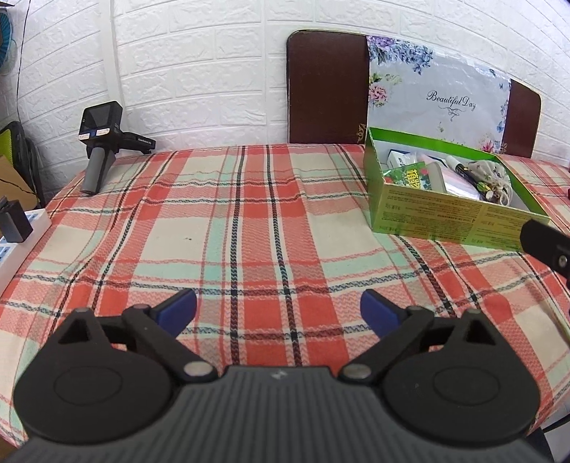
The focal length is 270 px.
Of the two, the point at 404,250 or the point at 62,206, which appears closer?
the point at 404,250

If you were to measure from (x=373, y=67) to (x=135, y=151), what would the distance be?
0.56 meters

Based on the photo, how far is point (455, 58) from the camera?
0.46 meters

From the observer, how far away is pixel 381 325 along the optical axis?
10.9cm

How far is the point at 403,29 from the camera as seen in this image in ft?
1.43

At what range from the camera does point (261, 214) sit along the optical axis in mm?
348

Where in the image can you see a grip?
(98,151)

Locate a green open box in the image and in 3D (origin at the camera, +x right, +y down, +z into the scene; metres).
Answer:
[443, 216], at (0.189, -0.017, 0.282)

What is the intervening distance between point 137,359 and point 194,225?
283 millimetres

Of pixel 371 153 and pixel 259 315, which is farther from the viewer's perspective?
pixel 371 153

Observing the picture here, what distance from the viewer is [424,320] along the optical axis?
0.273 ft

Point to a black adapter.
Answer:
(10,231)

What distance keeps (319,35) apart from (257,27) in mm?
127

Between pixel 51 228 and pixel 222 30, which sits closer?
pixel 51 228

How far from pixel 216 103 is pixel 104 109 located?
0.24m

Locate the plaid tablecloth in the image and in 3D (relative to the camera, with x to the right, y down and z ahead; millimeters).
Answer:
(248, 231), at (-44, 0, 320)

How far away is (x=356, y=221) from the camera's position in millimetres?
331

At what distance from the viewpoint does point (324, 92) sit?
0.51 m

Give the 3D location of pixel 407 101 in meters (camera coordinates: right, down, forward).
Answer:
(0.282, -0.295, 0.519)

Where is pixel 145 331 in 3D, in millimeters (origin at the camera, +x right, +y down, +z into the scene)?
(-44, 32, 73)

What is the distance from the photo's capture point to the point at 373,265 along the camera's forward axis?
273 millimetres
